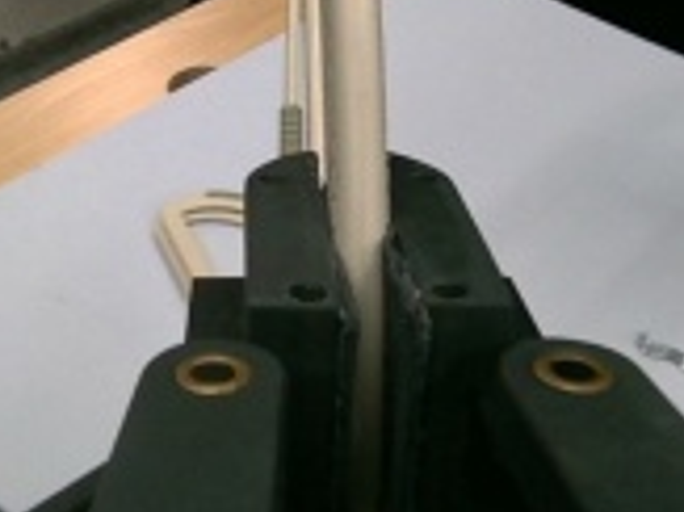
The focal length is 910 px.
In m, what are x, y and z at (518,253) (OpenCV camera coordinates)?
(0.094, -0.002, 0.512)

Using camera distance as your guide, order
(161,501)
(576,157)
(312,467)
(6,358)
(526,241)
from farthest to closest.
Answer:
(576,157), (526,241), (6,358), (312,467), (161,501)

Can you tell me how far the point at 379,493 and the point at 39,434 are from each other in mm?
357

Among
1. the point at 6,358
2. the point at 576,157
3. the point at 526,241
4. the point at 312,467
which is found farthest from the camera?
the point at 576,157

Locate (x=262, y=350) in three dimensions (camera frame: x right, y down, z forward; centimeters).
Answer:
(-0.7, 0.7, 7.4)

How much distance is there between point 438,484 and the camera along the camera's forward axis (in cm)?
8.3

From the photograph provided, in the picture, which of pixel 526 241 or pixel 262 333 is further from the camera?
pixel 526 241

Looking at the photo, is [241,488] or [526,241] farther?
[526,241]

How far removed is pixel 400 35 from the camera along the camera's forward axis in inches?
25.79

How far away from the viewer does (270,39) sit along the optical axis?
0.673 metres

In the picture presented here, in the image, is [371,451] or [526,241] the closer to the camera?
[371,451]

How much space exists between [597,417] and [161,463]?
3.1cm

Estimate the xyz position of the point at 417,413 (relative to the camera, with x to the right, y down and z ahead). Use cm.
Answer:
(0.6, 1.3, 8.1)

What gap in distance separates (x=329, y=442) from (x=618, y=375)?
24 millimetres

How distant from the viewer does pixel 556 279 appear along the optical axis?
1.644ft

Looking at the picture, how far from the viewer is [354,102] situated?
82 millimetres

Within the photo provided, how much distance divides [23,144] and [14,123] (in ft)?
0.074

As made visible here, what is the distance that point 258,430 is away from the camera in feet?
0.213

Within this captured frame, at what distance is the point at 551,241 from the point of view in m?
0.521

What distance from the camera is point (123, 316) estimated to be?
461 mm

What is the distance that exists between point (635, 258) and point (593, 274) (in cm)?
2.9

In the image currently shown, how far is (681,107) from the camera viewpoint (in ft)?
2.013

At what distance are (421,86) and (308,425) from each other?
55.2 cm
